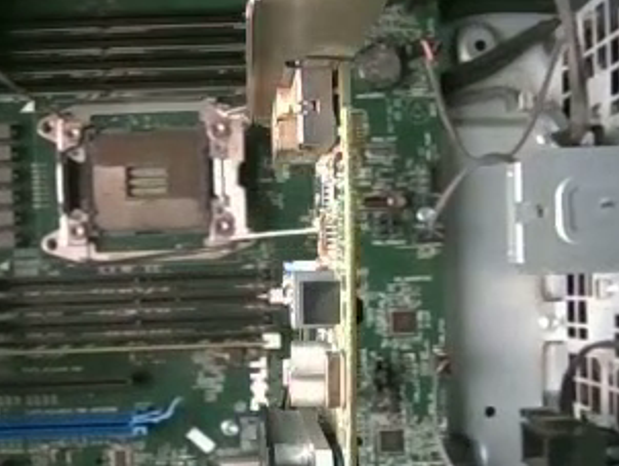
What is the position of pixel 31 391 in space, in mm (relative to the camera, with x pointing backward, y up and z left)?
(-378, -76, 134)

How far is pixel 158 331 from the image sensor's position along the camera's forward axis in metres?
0.385

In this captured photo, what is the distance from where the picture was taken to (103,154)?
15.29 inches

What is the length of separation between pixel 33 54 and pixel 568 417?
294mm

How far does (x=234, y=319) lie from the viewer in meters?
0.388

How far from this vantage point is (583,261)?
1.060ft

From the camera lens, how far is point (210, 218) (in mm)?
391

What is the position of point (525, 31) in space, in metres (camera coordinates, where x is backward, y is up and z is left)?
(-0.423, 0.100, -0.108)

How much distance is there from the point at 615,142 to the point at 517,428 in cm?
15.0

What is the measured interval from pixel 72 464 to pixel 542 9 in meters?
0.328

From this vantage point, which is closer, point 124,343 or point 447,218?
point 124,343

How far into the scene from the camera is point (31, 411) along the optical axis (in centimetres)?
37.9

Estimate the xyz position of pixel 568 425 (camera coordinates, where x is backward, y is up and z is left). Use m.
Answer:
(-0.329, -0.079, -0.106)

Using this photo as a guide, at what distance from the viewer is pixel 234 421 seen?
0.387 m

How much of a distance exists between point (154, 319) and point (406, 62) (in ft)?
0.573

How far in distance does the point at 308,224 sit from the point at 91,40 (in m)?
0.137

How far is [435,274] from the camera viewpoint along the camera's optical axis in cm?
40.1

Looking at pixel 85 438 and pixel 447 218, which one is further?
pixel 447 218

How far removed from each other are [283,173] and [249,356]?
3.56 inches

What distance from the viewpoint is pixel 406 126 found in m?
0.405
